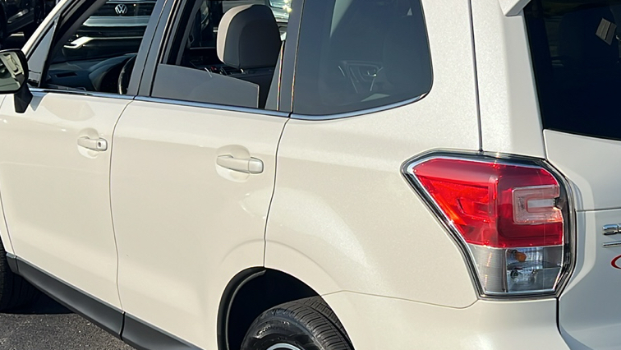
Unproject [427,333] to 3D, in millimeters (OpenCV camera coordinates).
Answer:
(285, 386, 2552)

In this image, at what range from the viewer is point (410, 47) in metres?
2.76

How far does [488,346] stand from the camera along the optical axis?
244 cm

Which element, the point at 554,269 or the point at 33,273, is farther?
the point at 33,273

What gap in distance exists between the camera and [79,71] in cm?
449

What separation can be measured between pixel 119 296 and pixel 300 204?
51.2 inches

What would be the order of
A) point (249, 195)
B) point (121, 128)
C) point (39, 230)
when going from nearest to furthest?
1. point (249, 195)
2. point (121, 128)
3. point (39, 230)

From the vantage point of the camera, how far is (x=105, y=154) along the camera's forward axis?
3838 millimetres

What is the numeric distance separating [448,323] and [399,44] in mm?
768

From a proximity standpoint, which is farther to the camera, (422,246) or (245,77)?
(245,77)

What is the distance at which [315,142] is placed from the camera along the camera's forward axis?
288cm

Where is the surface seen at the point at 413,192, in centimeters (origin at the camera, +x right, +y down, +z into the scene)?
(25, 4, 256)

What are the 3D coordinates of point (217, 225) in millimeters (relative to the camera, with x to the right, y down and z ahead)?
(-279, 154, 3242)

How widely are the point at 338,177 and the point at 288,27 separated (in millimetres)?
633

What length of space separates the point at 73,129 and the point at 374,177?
1.74 meters

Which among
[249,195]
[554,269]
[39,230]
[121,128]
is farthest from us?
[39,230]

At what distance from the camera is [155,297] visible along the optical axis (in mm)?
3716

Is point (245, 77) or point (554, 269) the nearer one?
point (554, 269)

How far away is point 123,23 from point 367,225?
111 inches

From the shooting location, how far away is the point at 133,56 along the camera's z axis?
4.27 m

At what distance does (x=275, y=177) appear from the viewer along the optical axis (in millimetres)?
2986

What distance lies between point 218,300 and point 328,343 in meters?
0.60

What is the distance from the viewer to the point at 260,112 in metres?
3.16
